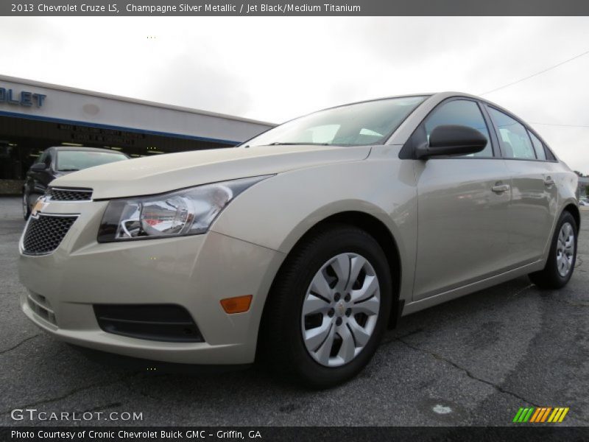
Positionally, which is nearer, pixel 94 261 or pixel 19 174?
pixel 94 261

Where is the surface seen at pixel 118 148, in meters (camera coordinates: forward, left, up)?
(27.39, 11.65, 4.81)

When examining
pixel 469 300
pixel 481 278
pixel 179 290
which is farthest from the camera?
pixel 469 300

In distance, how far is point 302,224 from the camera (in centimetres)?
168

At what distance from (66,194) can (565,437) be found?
223 centimetres

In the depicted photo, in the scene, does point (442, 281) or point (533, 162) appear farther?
point (533, 162)

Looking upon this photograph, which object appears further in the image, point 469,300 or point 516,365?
point 469,300

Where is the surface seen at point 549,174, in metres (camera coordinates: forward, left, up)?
(3.37, -2.08, 0.38)

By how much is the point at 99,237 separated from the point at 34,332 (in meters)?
1.30

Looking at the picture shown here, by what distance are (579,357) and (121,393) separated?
7.68 ft

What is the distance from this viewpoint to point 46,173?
21.9 ft

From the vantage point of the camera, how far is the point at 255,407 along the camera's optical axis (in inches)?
67.2

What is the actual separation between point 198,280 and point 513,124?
10.0ft

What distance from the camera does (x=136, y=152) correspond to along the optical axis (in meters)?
30.8

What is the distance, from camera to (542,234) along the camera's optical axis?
10.6 ft

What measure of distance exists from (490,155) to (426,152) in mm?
923

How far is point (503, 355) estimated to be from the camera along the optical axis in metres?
2.26

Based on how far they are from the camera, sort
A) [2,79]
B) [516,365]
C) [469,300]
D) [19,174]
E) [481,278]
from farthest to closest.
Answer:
[19,174]
[2,79]
[469,300]
[481,278]
[516,365]

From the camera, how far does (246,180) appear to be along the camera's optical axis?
1.66m

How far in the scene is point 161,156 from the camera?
2.22m

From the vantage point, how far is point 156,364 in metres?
1.55

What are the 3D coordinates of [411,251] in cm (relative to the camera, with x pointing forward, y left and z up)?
(213, -60, -16)

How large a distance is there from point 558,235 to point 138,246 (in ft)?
11.3
